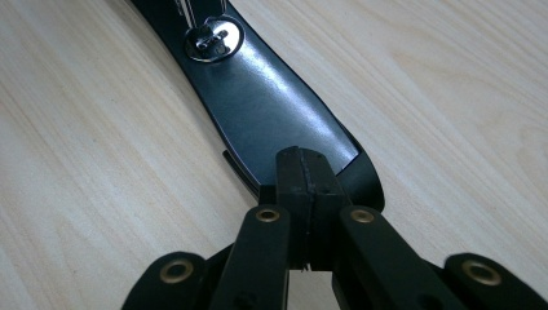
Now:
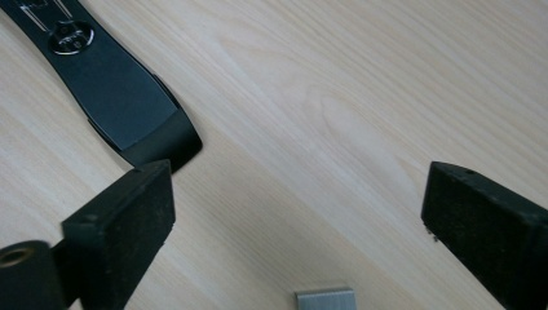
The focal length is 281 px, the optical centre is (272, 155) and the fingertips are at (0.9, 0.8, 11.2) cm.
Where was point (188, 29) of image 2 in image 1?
[350, 36]
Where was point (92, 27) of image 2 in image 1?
[240, 28]
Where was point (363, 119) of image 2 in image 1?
out of view
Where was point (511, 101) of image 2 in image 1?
out of view
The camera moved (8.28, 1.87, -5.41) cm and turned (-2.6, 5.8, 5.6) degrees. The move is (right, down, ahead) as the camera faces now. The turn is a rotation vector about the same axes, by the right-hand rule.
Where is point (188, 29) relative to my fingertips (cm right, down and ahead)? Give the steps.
In image 1: (350, 36)
Lens distortion: small
With the camera's turn undone = (350, 36) rotated by (2.6, -5.8, -5.6) degrees = (309, 18)
Disparity in x = 309 - 188 = 121 px
Pixels from centre = 309 - 272 = 37 px
Depth = (focal length · move right - pixels from centre · move ahead) / disparity = (281 · 8.28 - 37 · (-5.41)) / 121 = (2326.68 - (-200.17)) / 121 = 2526.85 / 121 = 20.9 cm
Right of the camera = (x - centre x) · depth / focal length = (188 - 272) · 20.9 / 281 = -6.2 cm
Down from the camera = (y - centre y) · depth / focal length = (29 - 155) · 20.9 / 281 = -9.4 cm
Offset = (right, down, depth) - fingertips = (-6.2, -9.4, 20.9) - (0.9, 0.8, 11.2) = (-7.1, -10.2, 9.7) cm
Between the fingers? no
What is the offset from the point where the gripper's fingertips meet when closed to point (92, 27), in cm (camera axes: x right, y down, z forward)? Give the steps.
In image 1: (240, 28)
Lens distortion: small
With the camera's turn undone = (240, 28) rotated by (2.6, -5.8, -5.6) degrees = (196, 15)
Disparity in x = 196 - 92 = 104 px
Pixels from centre = 196 - 272 = -76 px
Depth = (focal length · move right - pixels from centre · move ahead) / disparity = (281 · 8.28 - (-76) · (-5.41)) / 104 = (2326.68 - 411.16) / 104 = 1915.52 / 104 = 18.4 cm
Right of the camera ≈ -11.9 cm
Down from the camera ≈ -8.5 cm
Offset = (right, down, depth) - fingertips = (-11.9, -8.5, 18.4) - (0.9, 0.8, 11.2) = (-12.8, -9.3, 7.2) cm
Between the fingers? no
